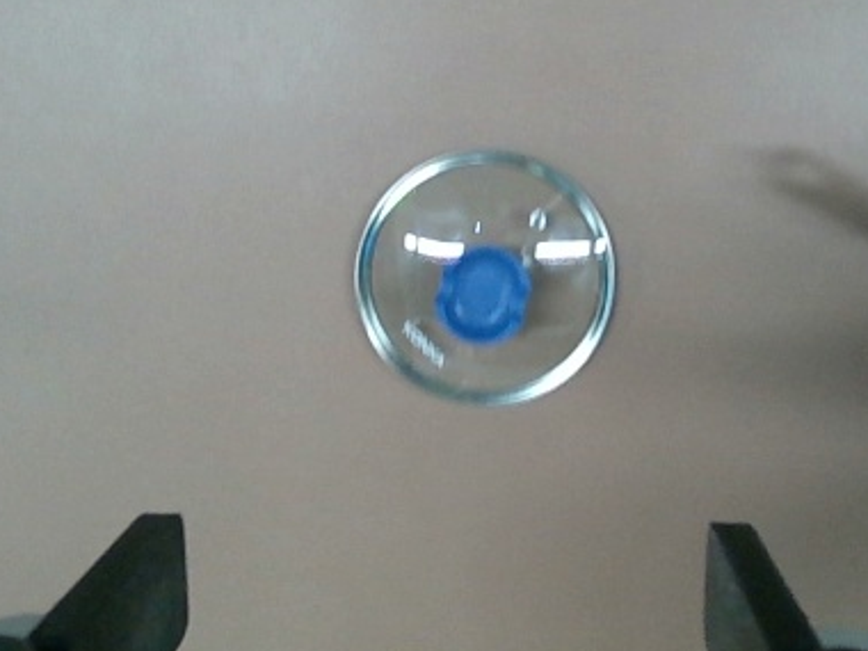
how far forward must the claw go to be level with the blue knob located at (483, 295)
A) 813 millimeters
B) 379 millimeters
B
